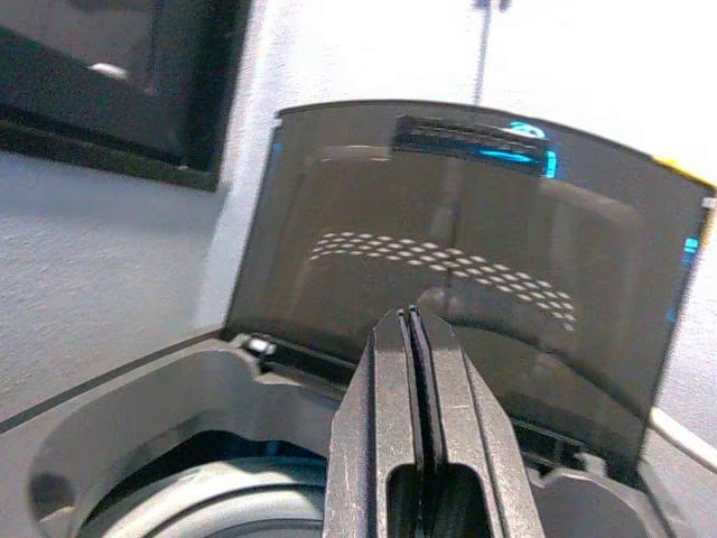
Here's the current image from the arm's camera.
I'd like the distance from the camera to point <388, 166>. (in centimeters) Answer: 45.4 cm
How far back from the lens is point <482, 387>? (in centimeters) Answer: 8.0 cm
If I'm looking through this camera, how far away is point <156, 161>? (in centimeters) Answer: 53.7 cm
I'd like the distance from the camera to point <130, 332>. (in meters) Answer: 0.570 m
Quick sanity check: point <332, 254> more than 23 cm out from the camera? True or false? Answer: true
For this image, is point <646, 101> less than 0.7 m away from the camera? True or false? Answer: true
